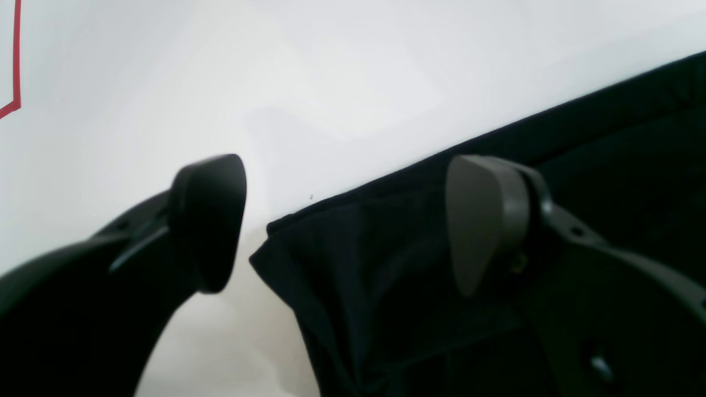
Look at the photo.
The camera is separated from the spot at pixel 107,21 by 28.3 cm.
The spot at pixel 637,90 appears at a camera distance of 16.7 cm.
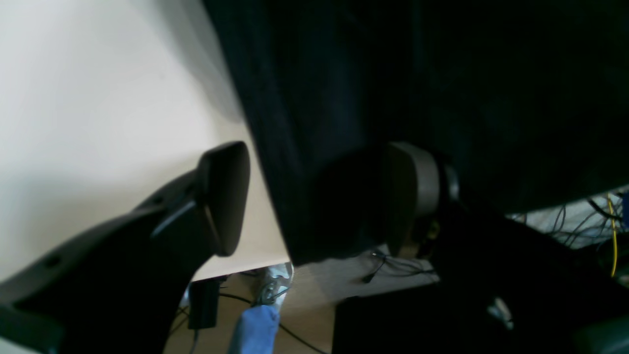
The camera is separated from the spot at pixel 313,280 by 101.7 cm.
The spot at pixel 59,174 appears at a camera distance of 16.7 cm.
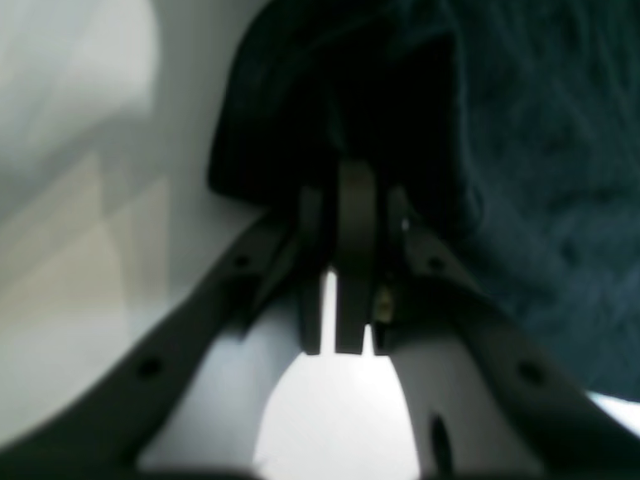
The camera is separated from the spot at pixel 108,405 by 5.8 cm.
The spot at pixel 602,458 appears at a camera distance of 5.0 cm.
